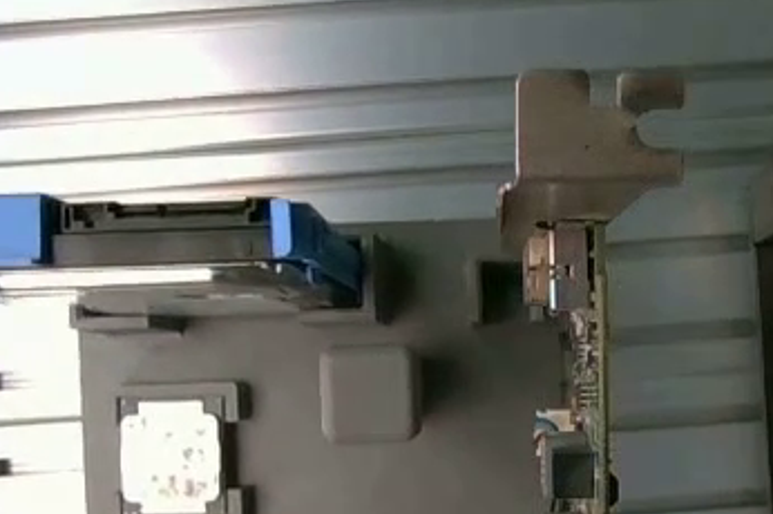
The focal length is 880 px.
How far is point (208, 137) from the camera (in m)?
0.404
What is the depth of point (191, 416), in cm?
38.5
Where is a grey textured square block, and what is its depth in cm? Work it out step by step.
Position in the image: (367, 378)
Edge pixels: (366, 344), (372, 440)
Apparent span = sqrt((372 - 366)^2 + (440 - 344)^2) = 96 px
True span: about 2.9 cm
Distance = focal length * true span / apparent span = 880 * 2.9 / 96 = 26.6 cm
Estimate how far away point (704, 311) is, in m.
0.408
